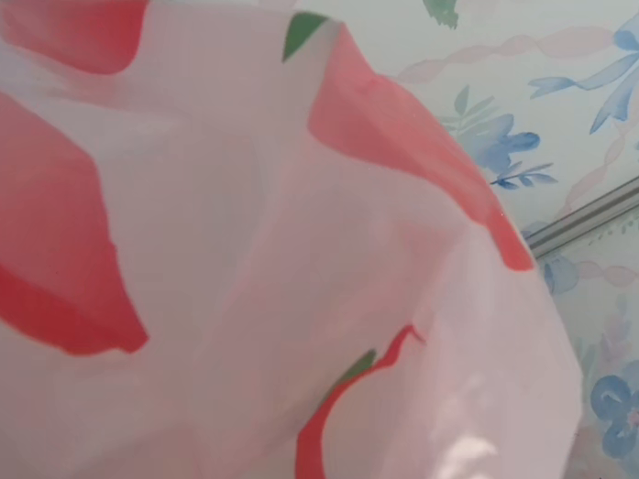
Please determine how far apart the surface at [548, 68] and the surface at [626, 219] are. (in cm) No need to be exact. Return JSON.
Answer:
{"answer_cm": 36}
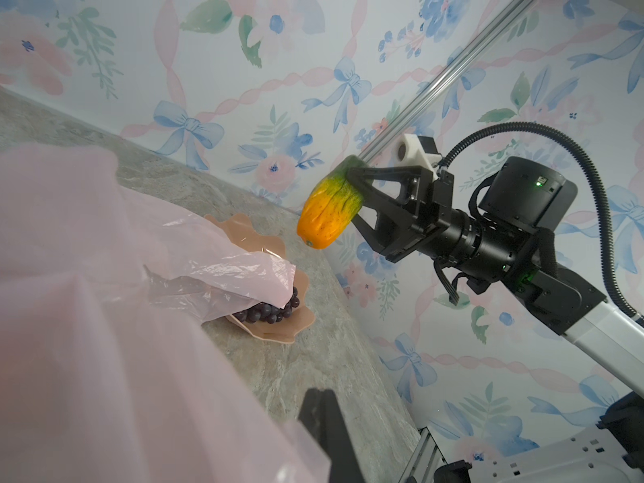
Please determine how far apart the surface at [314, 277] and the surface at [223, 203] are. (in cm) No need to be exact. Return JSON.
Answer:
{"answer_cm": 30}
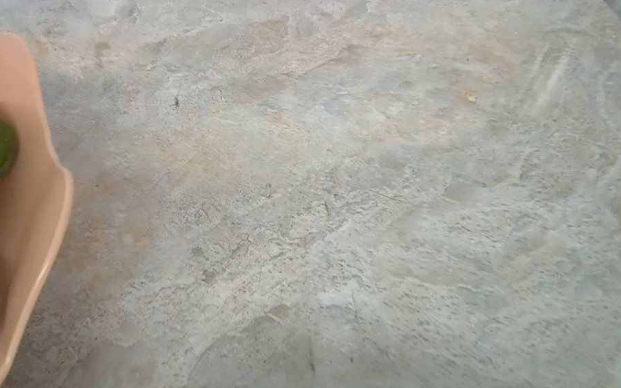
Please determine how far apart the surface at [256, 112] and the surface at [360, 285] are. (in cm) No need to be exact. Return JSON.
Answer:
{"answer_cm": 12}
